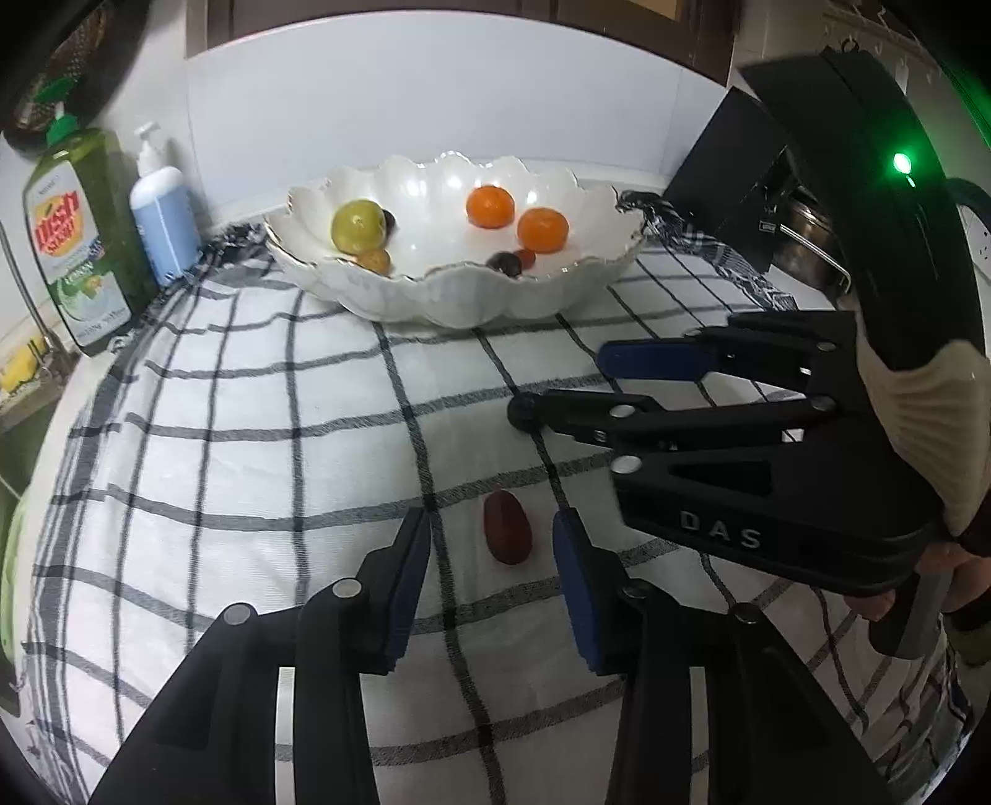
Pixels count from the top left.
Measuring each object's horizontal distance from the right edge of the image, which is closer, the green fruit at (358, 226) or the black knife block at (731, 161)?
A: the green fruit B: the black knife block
B
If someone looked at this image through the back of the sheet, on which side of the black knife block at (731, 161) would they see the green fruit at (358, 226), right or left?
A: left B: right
B
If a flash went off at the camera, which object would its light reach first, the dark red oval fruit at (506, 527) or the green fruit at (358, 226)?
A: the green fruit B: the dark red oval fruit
B
